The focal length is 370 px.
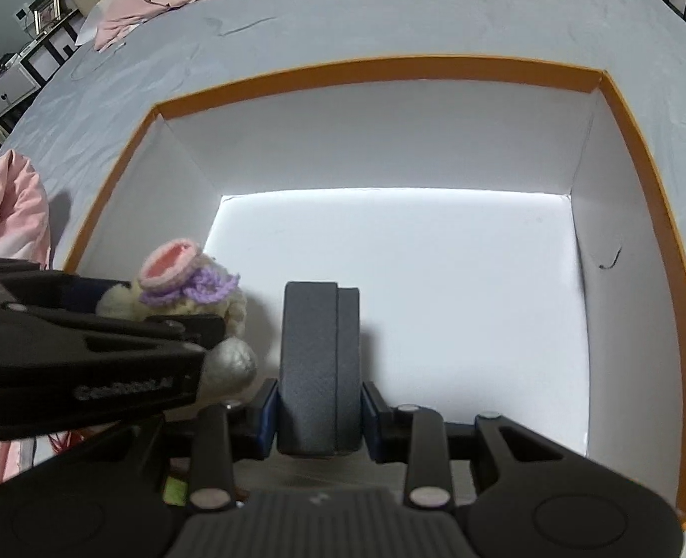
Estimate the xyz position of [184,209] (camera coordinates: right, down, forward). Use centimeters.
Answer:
(-12.4, -5.6, 27.3)

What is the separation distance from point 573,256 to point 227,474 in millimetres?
250

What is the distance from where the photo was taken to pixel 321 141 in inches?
9.71

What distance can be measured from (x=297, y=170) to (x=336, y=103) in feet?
0.25

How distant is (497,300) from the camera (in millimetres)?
227

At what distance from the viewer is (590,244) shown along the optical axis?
0.656ft

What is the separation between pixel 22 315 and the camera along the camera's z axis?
0.09m

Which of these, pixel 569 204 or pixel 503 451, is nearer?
pixel 503 451

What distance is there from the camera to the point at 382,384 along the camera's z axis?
0.723 ft

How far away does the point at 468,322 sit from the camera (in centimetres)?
22.5

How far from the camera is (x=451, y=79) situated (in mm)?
184

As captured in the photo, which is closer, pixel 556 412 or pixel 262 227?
pixel 556 412

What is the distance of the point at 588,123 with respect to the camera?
179 millimetres

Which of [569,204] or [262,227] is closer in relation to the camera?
[569,204]

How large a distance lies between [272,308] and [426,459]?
203mm

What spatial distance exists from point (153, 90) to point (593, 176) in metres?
0.59

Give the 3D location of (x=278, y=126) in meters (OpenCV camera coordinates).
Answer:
(-0.042, -0.104, 0.238)

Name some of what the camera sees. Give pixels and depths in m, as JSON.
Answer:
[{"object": "grey case", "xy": [319, 365], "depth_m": 0.130}]
